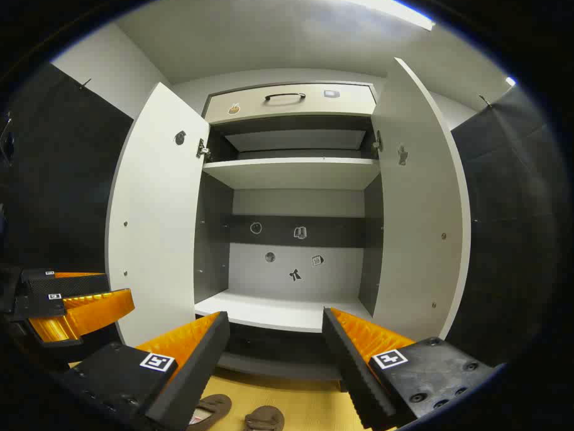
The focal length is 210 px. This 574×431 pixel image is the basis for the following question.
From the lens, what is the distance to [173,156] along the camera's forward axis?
389 mm

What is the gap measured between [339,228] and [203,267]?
477mm

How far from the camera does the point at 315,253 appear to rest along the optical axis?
692mm

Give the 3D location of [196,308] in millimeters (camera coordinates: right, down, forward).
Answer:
(-243, 287, 449)

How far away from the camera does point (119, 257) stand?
0.798ft

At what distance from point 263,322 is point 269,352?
8.64 inches

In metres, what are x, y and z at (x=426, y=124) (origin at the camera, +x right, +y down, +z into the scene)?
(0.212, -0.155, 0.214)

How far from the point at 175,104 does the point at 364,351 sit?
571 mm

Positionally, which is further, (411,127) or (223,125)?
(223,125)

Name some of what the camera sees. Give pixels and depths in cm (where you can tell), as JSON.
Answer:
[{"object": "floor", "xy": [307, 406]}, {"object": "shoe cabinet", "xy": [295, 173], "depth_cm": 57.6}]

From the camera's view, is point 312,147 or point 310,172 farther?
point 312,147

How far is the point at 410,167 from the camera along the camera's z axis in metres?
0.293

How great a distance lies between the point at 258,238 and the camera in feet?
2.396

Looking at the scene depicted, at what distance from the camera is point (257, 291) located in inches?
27.50

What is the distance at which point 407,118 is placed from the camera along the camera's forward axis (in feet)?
0.885

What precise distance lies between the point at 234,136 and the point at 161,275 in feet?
1.823

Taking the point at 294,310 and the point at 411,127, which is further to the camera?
the point at 294,310

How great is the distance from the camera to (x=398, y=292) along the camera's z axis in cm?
29.8
